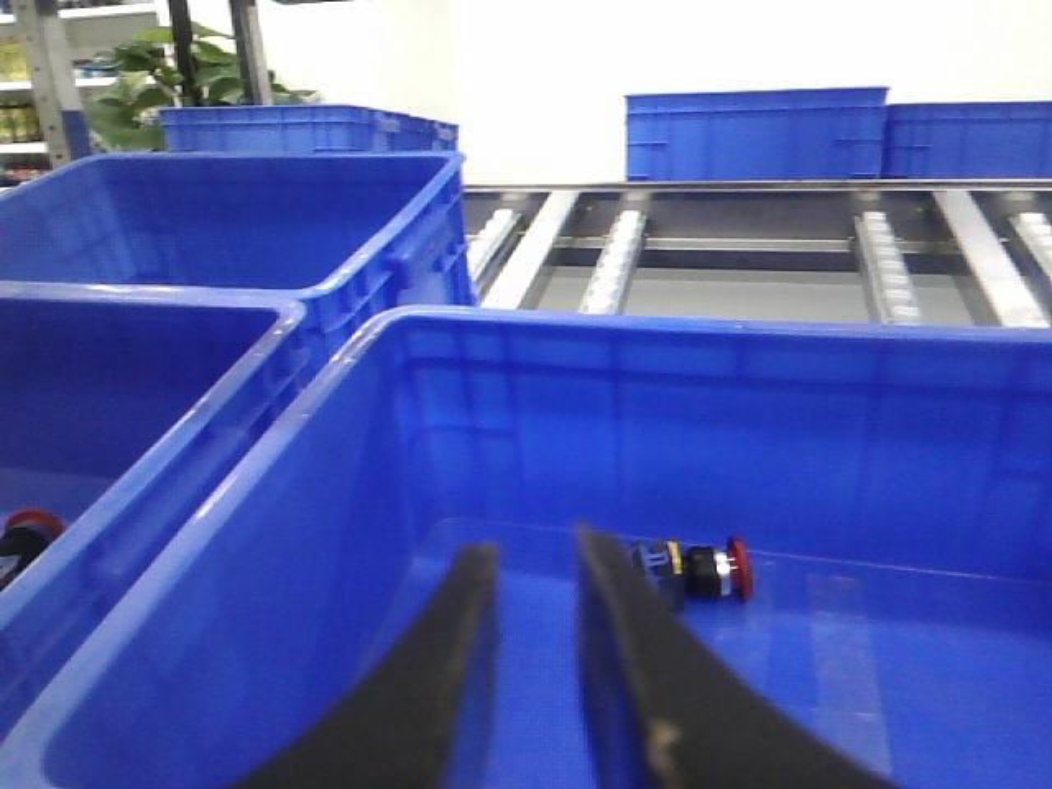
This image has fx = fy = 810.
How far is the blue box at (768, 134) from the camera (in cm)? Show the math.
Physical size ≈ 42.5 cm
Opposite edges: (629, 137), (884, 132)
Size in the image = √((884 − 629)² + (137 − 132)²) = 255 px
Depth = focal length × physical size ÷ size in the image = 810 × 42.5 ÷ 255 = 135.0 cm
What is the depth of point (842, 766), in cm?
6.3
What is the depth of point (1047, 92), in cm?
183.7
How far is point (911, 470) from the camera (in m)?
0.456
